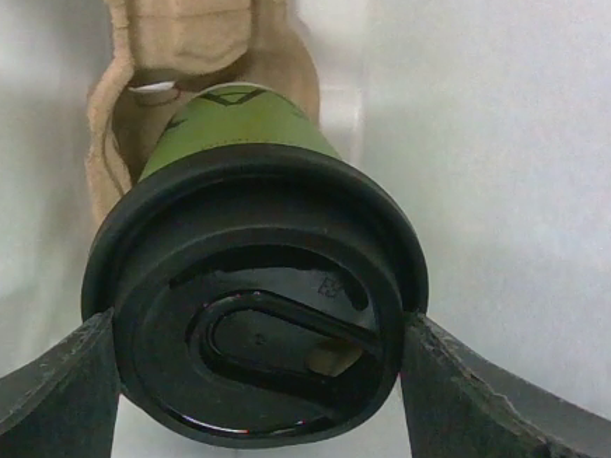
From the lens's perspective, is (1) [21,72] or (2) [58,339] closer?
(1) [21,72]

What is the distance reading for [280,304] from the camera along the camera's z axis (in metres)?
0.134

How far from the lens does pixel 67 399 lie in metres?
0.097

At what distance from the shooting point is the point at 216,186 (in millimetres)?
135

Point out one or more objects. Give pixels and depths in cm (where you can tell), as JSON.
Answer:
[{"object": "coffee", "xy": [255, 271], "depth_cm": 13.2}, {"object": "moulded brown pulp carrier", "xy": [181, 4], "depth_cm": 21.4}, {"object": "white-lined paper bag", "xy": [587, 130]}]

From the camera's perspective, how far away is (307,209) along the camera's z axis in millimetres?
132

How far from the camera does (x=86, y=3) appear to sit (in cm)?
24.1

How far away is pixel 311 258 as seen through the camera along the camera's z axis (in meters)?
0.133

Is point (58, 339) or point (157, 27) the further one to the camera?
point (58, 339)

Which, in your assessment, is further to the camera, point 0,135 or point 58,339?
point 58,339

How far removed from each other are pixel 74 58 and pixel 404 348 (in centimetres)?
18.7

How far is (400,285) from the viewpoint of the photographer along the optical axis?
0.149 metres

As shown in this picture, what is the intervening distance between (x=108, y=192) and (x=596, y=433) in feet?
0.672

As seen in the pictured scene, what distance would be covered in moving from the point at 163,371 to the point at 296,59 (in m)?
0.157

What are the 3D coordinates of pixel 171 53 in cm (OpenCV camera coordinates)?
(-4.9, -6.4, 22.1)

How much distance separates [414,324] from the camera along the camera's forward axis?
0.441ft

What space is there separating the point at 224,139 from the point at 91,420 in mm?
76

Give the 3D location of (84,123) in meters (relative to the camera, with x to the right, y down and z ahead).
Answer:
(-0.096, -0.046, 0.260)
